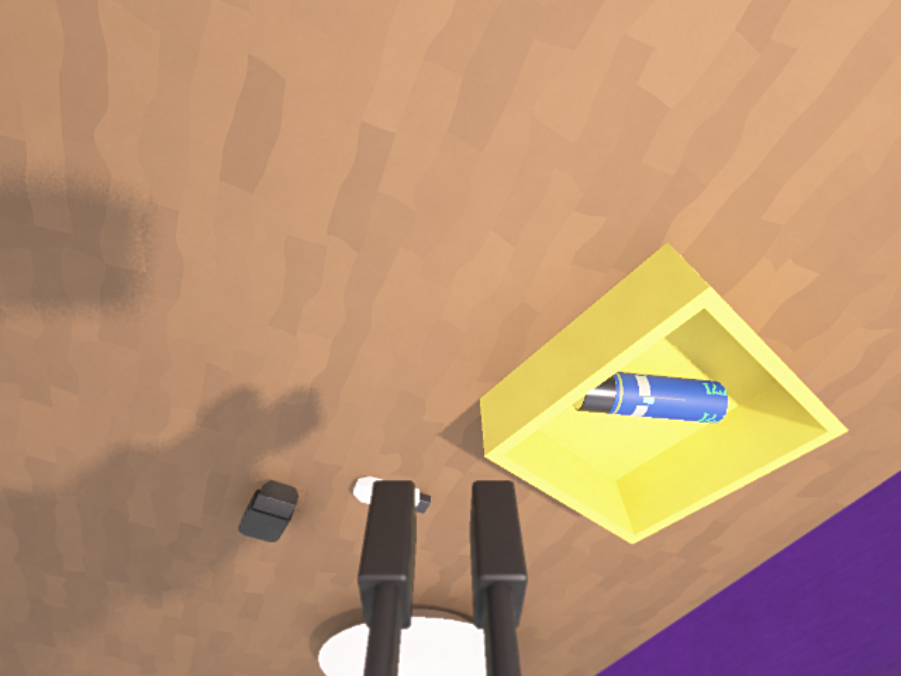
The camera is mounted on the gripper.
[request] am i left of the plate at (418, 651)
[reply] No.
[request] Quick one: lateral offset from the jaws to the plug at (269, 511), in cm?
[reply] left 10.7
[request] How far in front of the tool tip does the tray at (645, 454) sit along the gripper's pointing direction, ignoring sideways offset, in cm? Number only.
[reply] 11.5
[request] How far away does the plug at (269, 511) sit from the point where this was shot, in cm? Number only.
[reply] 28.1
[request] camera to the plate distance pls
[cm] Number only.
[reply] 41.8
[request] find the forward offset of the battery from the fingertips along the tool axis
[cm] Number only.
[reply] 9.4
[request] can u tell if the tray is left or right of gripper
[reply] right
